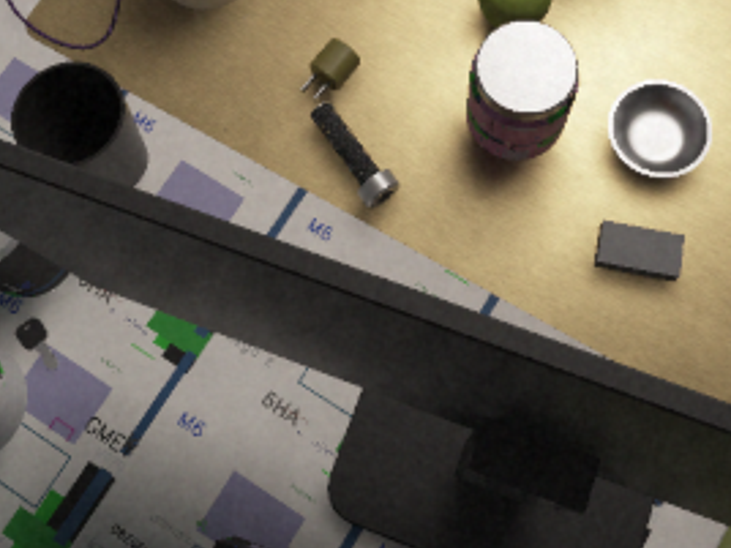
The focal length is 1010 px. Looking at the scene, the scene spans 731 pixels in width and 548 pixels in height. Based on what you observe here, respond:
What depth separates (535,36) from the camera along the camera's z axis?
0.702 metres

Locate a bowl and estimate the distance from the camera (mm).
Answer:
(661, 129), 781 mm

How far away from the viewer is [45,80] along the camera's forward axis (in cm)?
71.7

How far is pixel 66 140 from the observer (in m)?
0.779

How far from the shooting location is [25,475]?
764 millimetres

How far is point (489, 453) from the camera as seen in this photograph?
18.54 inches

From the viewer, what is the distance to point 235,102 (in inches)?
31.94
